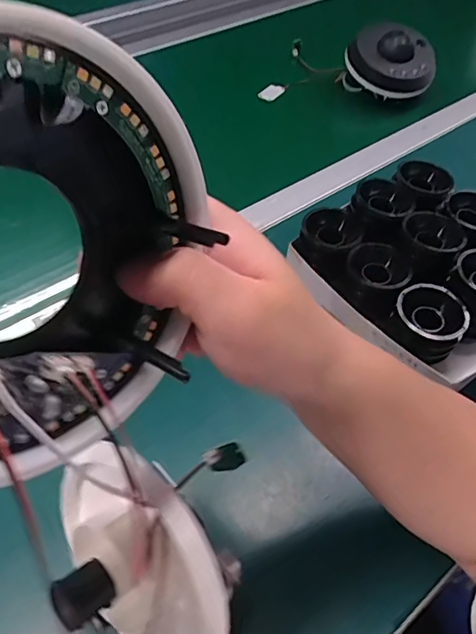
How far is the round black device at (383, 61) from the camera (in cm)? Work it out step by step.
Endpoints: (344, 60), (436, 60)
Physical size: about 13.5 cm
Apparent size = 436 - 344 = 92 px
Focal length: about 510 px
Distance = focal length * physical size / apparent size = 510 * 13.5 / 92 = 74.8 cm
